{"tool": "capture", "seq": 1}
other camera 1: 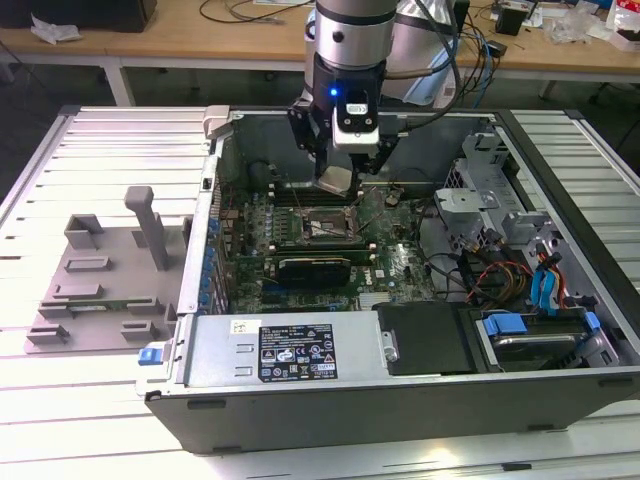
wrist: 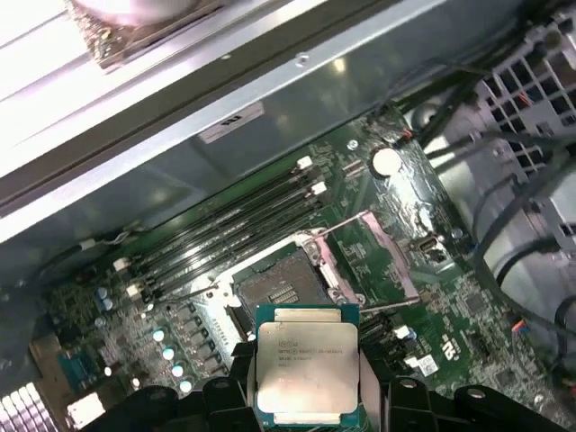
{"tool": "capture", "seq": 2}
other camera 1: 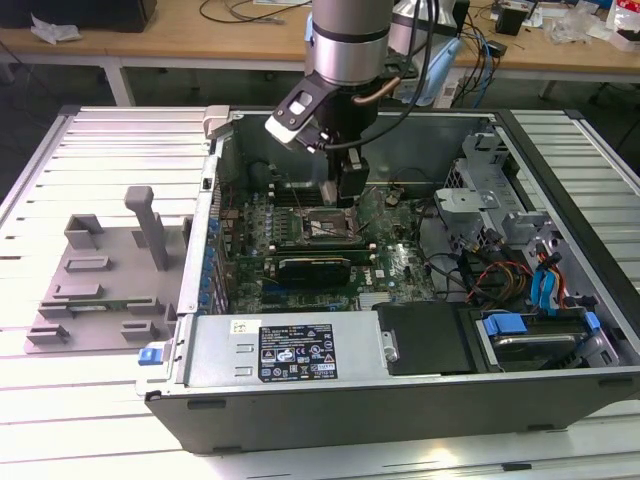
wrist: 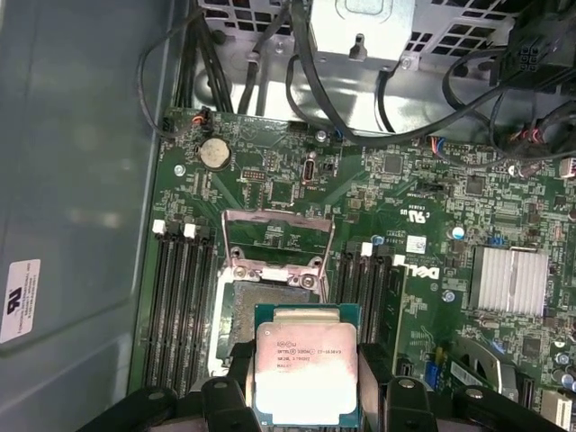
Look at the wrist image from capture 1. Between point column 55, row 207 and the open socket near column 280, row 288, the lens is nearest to point column 55, row 207.
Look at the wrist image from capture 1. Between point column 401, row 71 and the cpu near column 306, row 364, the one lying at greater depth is point column 401, row 71.
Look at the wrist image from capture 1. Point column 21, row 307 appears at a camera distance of eight inches.
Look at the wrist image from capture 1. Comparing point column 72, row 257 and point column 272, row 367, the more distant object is point column 72, row 257.
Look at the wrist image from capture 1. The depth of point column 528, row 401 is ten inches.
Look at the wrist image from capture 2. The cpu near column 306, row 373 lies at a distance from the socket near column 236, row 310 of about four inches.
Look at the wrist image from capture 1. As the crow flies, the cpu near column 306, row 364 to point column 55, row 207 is four inches.
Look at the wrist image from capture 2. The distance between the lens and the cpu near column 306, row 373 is six inches.
